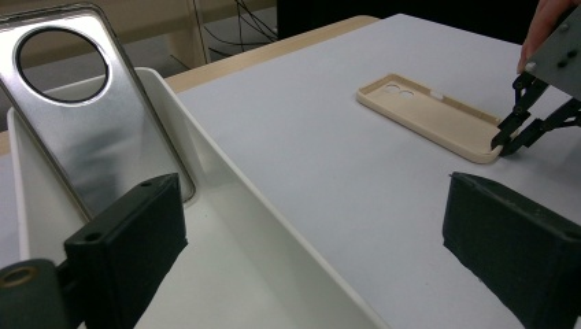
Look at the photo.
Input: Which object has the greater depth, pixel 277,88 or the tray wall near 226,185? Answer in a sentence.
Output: That's pixel 277,88.
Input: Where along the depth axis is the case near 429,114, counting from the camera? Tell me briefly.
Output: Somewhere near 13.8in.
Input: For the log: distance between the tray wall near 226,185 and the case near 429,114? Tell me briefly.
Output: About 10.9in, straight-line.
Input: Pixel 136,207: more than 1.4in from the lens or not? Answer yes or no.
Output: Yes.
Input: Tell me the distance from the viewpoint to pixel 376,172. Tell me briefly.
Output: Roughly 11.1in from the viewpoint.
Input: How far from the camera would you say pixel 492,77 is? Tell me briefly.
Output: 16.3in from the camera.
